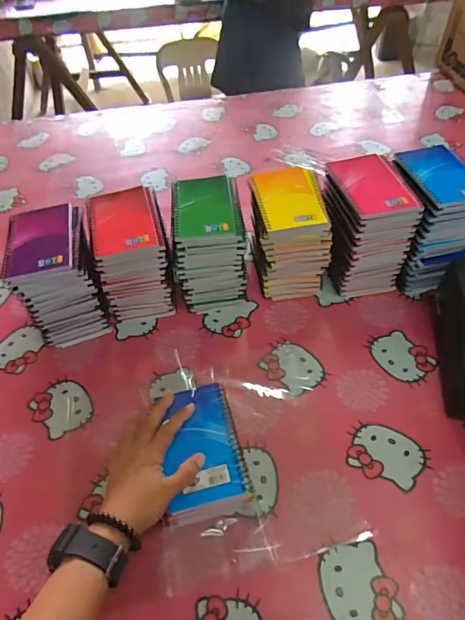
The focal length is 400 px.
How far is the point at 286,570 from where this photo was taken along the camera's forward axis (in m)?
0.422

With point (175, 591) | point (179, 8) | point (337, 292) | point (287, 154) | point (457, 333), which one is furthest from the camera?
point (179, 8)

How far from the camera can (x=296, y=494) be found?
1.530 feet

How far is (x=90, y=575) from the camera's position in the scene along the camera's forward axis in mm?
334

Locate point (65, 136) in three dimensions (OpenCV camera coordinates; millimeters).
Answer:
(-422, -439, 1020)

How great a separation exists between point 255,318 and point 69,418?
0.296m

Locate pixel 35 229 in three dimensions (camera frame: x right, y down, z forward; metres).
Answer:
(-0.265, -0.108, 0.541)

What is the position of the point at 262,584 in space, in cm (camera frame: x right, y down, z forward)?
(3.1, 28.3, 41.6)

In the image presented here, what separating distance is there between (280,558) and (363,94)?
1.102 metres

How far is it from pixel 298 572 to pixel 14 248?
50.8 centimetres

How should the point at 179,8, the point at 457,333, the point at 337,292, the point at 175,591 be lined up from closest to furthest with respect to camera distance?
1. the point at 175,591
2. the point at 457,333
3. the point at 337,292
4. the point at 179,8

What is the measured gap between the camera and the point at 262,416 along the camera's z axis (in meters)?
0.515

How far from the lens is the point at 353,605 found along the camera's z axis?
1.317 feet

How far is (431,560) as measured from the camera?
422mm

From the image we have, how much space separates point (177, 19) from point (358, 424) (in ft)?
6.117

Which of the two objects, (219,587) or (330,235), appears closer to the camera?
(219,587)

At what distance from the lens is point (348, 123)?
980 mm

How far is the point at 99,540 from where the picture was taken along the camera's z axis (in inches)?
14.05

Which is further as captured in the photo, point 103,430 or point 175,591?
point 103,430

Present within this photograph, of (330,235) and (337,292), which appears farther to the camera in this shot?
(337,292)

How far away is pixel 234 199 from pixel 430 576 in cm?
50.3

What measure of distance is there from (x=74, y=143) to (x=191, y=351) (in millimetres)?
706

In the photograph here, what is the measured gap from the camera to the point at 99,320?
23.55 inches
